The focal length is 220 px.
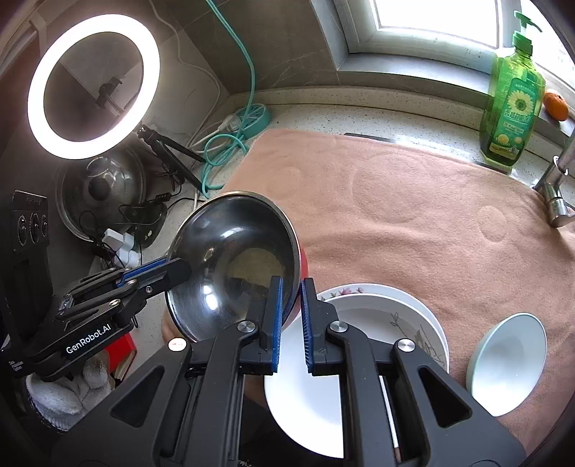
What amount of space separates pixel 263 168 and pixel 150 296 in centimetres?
30.5

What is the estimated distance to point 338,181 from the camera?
0.317 metres

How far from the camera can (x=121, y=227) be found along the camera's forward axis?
496 mm

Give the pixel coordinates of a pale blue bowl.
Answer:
(507, 363)

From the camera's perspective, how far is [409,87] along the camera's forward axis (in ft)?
1.062

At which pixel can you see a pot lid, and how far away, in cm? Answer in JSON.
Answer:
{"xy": [101, 190], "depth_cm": 43.4}

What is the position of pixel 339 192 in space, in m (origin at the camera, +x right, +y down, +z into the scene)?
(0.073, -0.050, 0.309)

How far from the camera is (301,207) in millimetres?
322

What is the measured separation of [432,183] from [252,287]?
27.2 centimetres

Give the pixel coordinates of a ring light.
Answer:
[90,90]

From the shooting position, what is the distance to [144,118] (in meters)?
0.401

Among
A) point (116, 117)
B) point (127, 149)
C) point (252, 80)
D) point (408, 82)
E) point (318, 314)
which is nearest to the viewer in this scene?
point (318, 314)

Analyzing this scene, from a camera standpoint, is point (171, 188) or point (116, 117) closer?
point (116, 117)

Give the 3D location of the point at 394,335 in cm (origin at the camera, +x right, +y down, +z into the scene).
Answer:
(10.6, 10.8, 18.4)

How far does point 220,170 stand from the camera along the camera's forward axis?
494 millimetres

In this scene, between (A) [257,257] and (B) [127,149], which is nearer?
(A) [257,257]

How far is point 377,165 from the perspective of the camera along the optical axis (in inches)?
11.98

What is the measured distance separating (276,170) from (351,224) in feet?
0.547

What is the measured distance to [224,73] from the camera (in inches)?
19.70

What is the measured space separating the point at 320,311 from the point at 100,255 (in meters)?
0.584
